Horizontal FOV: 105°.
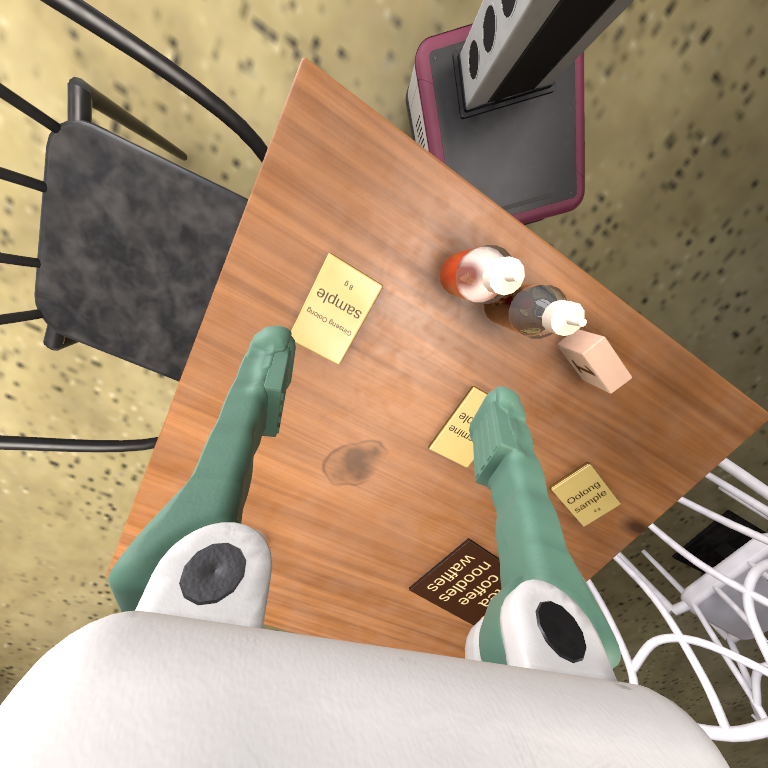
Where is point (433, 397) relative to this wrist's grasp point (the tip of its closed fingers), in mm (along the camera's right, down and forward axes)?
(64, 18, 261)

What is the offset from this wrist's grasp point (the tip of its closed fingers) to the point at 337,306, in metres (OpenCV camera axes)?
(-0.056, -0.090, 0.204)

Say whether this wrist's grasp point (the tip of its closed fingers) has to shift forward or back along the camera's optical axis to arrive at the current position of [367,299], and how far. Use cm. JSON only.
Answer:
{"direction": "forward", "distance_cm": 20.3}

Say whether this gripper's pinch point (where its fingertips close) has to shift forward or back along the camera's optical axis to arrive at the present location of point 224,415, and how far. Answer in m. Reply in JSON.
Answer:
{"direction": "back", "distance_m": 0.054}

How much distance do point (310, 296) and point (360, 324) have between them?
0.064 m

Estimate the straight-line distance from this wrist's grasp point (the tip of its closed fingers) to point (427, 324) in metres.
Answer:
0.242

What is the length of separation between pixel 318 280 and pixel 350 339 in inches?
2.94

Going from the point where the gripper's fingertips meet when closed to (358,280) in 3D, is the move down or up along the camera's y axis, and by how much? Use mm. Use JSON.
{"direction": "up", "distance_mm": 117}

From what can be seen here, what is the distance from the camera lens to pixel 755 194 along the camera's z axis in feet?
3.323

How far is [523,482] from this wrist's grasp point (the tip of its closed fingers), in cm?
6.7

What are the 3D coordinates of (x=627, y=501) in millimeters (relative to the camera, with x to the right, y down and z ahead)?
(399, 192, 482)

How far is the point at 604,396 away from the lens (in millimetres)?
410

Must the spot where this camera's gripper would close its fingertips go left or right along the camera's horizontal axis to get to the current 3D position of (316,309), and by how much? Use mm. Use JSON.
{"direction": "left", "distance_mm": 80}

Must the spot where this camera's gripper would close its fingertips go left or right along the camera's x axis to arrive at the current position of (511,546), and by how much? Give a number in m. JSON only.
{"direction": "right", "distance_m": 0.033}

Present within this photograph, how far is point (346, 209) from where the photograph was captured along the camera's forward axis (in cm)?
31.2

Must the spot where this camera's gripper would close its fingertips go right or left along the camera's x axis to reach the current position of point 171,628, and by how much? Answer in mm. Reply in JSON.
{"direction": "left", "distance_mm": 27}

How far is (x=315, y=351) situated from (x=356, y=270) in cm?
10.6

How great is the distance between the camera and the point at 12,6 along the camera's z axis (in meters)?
0.761

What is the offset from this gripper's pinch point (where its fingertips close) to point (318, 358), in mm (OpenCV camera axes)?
(-84, -33, 233)

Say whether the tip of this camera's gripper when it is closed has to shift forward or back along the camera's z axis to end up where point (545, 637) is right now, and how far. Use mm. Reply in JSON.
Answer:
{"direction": "back", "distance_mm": 82}
